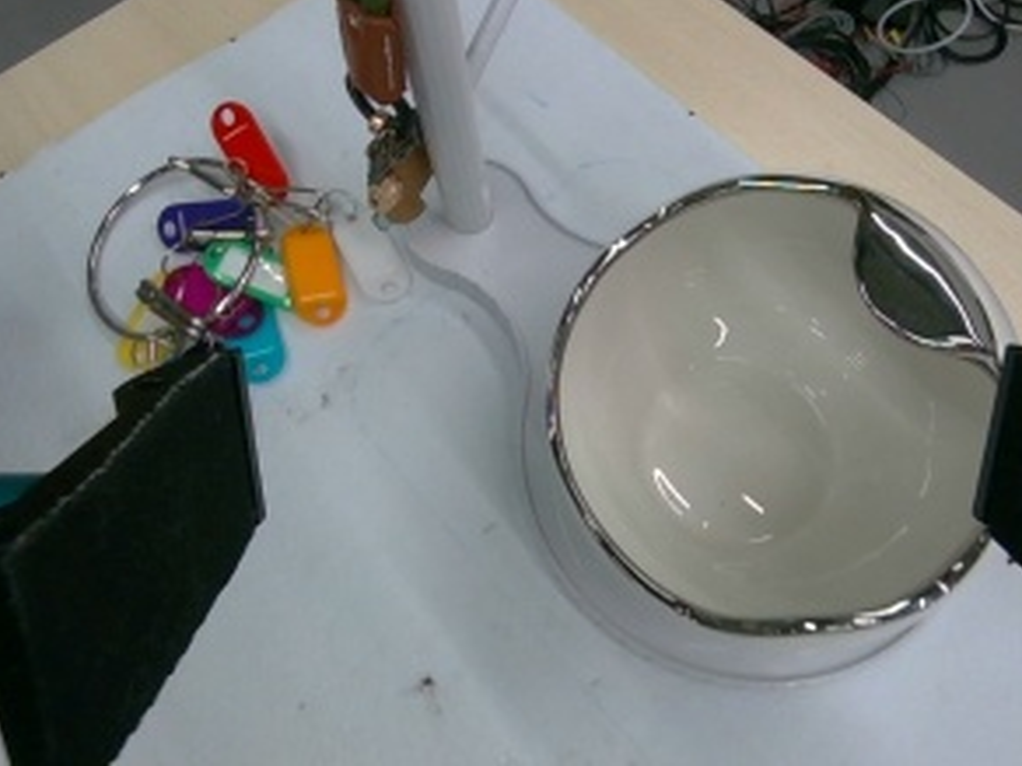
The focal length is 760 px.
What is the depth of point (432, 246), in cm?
31.7
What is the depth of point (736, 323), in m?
0.262
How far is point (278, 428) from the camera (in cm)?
30.2
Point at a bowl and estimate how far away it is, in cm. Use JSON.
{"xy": [785, 327], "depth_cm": 25.7}
